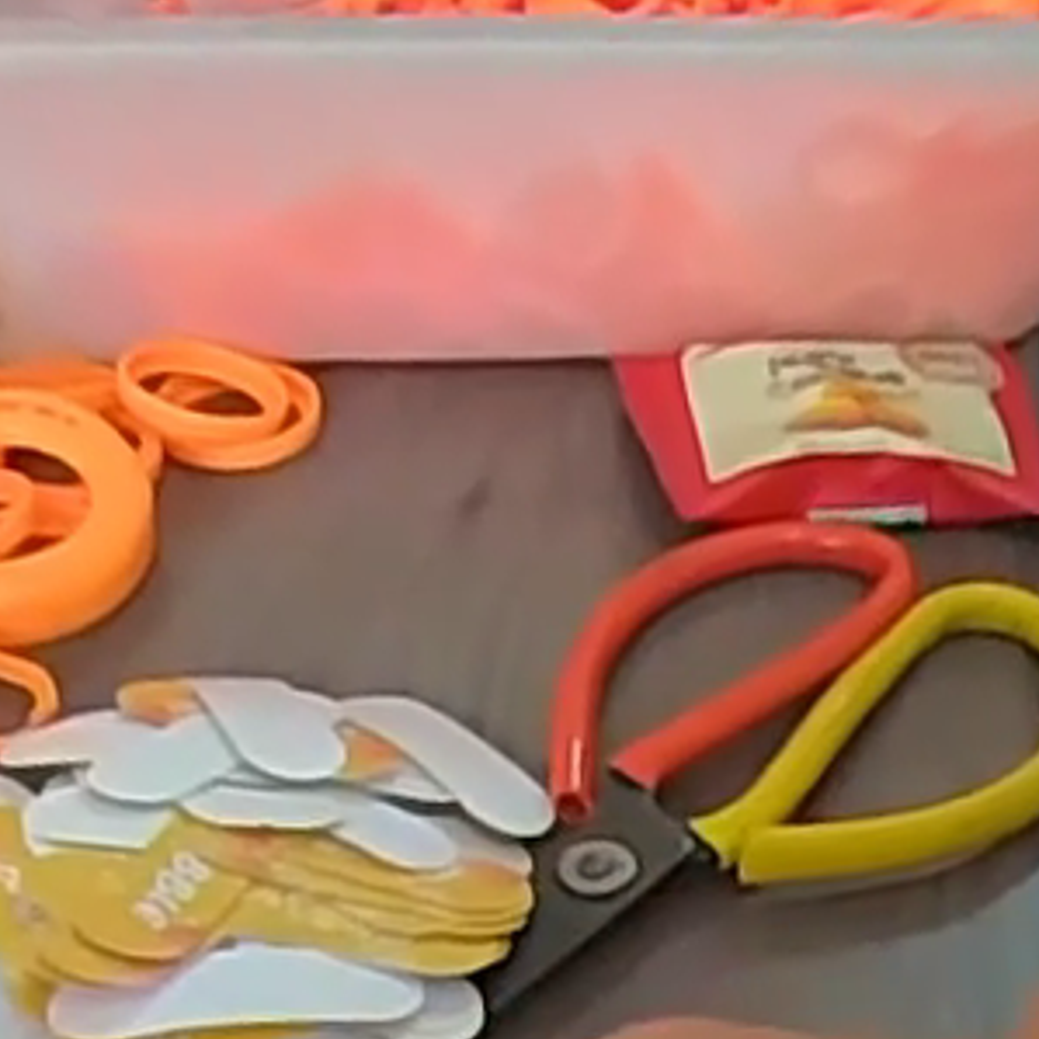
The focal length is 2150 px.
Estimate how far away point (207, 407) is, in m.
0.444
